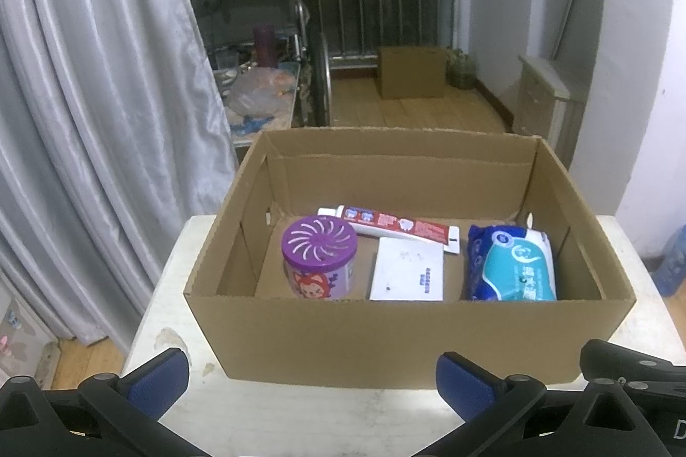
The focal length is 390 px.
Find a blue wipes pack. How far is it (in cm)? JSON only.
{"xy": [512, 264], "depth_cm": 27.4}
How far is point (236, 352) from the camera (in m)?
0.260
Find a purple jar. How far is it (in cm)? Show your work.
Location: (318, 259)
Edge pixels: (282, 255), (354, 258)
Span in the image = √((354 − 282)² + (258 − 255)²) = 72 px
True span ≈ 5.7 cm
Distance = focal length × true span / span in the image = 390 × 5.7 / 72 = 30.9 cm
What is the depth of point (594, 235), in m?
0.227
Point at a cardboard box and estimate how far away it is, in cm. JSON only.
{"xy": [409, 342], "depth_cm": 22.8}
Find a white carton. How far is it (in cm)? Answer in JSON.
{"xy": [406, 270], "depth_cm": 33.0}
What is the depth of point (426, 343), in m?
0.228
